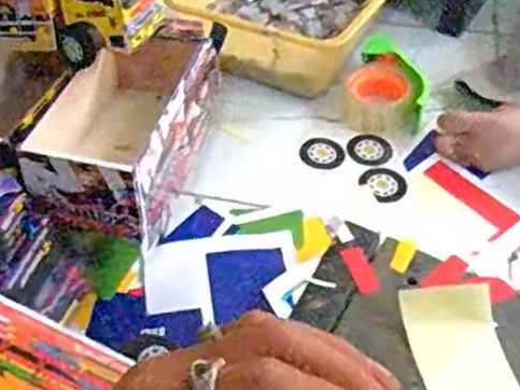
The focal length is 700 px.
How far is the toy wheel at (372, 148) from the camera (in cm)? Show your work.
Edge pixels: (346, 150), (392, 150)
Physical size ≈ 6.0 cm
Size in the image = 392 − 346 = 46 px
Depth = focal length × physical size ÷ size in the image = 700 × 6.0 ÷ 46 = 91.3 cm
